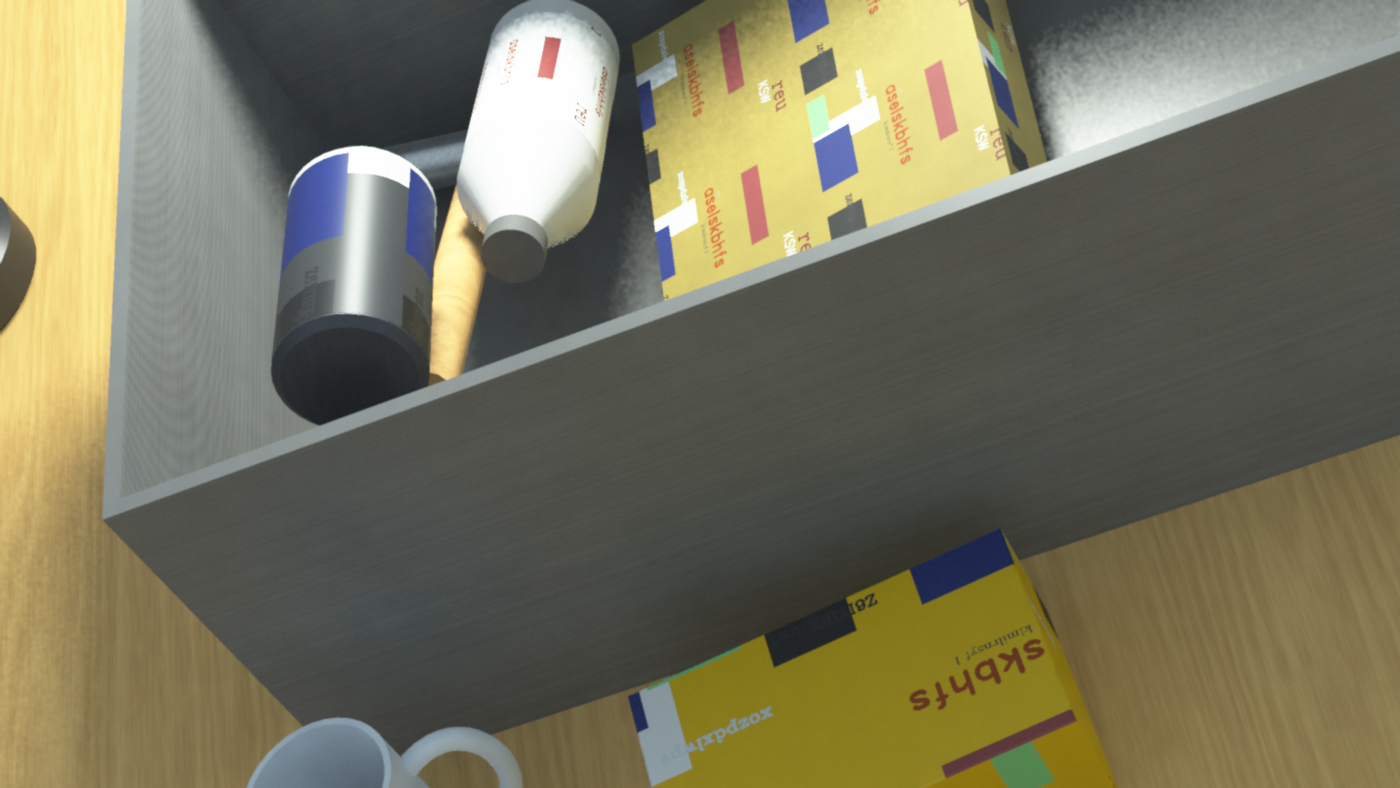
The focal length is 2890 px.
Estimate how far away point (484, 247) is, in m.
1.336
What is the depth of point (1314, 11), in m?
1.387
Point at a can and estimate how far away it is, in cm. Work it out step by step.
Position in the image: (354, 284)
Edges: (279, 283), (432, 289)
Size in pixels = sqrt((432 - 279)^2 + (289 - 283)^2) = 153 px
Physical size ≈ 6.4 cm
Depth = focal length * physical size / size in pixels = 2890 * 6.4 / 153 = 120.9 cm
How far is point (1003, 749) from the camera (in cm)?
113.2
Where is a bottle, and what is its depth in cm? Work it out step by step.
Position in the image: (538, 133)
Edges: (469, 128), (604, 153)
Size in pixels = sqrt((604 - 469)^2 + (153 - 128)^2) = 137 px
Physical size ≈ 6.6 cm
Depth = focal length * physical size / size in pixels = 2890 * 6.6 / 137 = 139.2 cm
